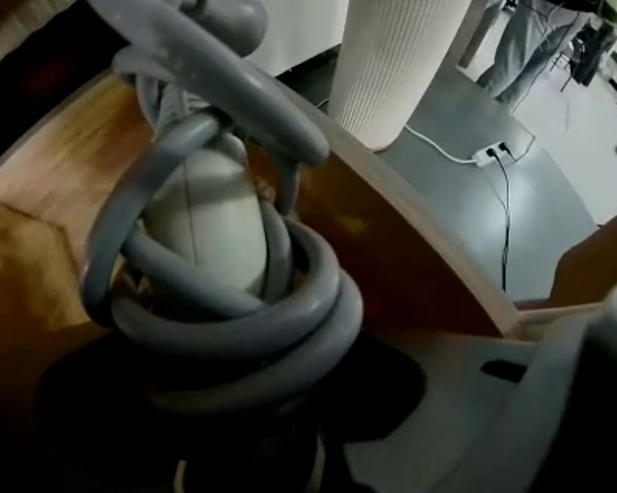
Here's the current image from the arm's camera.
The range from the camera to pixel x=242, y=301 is 0.088 m.
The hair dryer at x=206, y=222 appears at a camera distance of 0.089 m.
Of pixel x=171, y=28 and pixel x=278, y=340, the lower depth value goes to pixel x=171, y=28.
